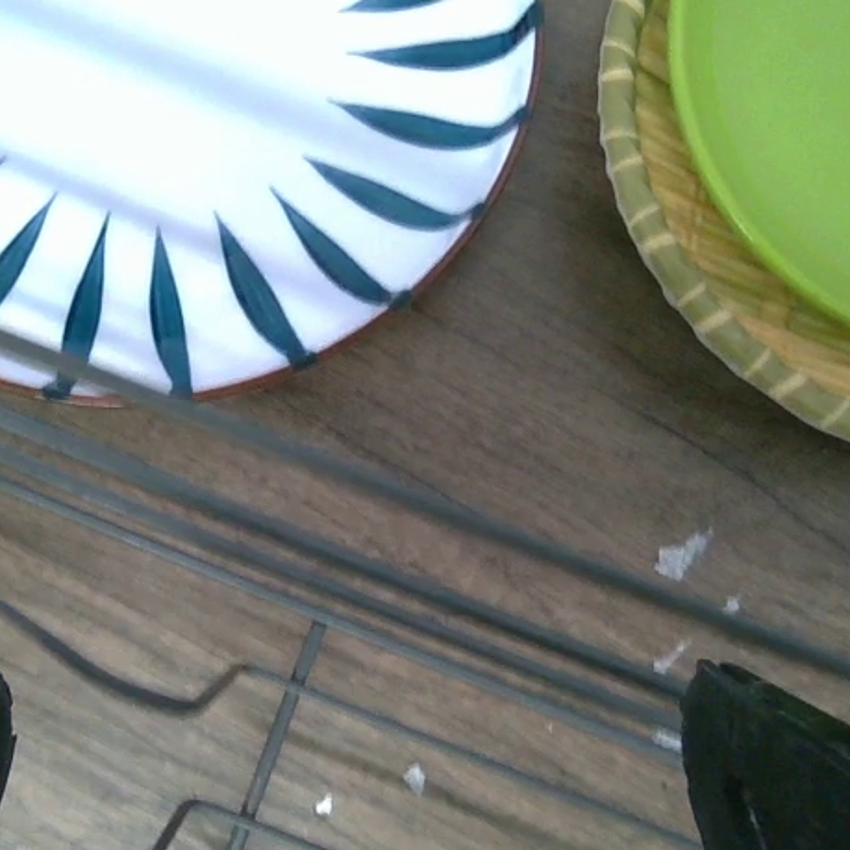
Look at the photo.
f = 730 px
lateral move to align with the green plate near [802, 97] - 11.4cm right.
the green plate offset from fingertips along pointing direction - 12.9cm.
